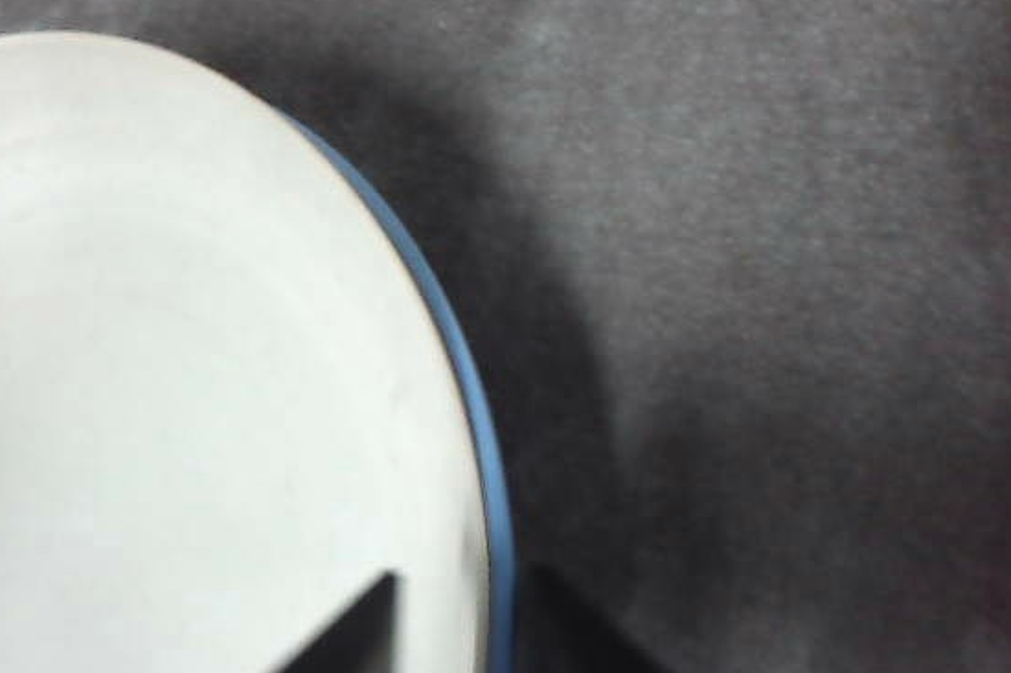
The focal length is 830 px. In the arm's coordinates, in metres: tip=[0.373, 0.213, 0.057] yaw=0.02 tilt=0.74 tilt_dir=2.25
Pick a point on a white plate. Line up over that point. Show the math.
White plate: at (166, 407)
Spot straight below the gripper: (467, 595)
Gap right in the picture ≈ -0.069 m
Gap up in the picture ≈ 0.033 m
Picture right, in the arm's axes = (cos(yaw), sin(yaw)) = (cos(0.02), sin(0.02)) = (1.000, 0.020)
Picture up, in the arm's axes = (-sin(yaw), cos(yaw)) = (-0.020, 1.000)
Move = gap right × picture right + gap up × picture up = -0.069 × (1.000, 0.020) + 0.033 × (-0.020, 1.000) = (-0.070, 0.032) m
New position = tip + move = (0.373, 0.213) + (-0.070, 0.032) = (0.303, 0.245) m
Distance to move = √((-0.070)² + 0.032²) = 0.077 m
Lined up before moving (within 0.02 m)? 0.077 ≥ 0.02, so no
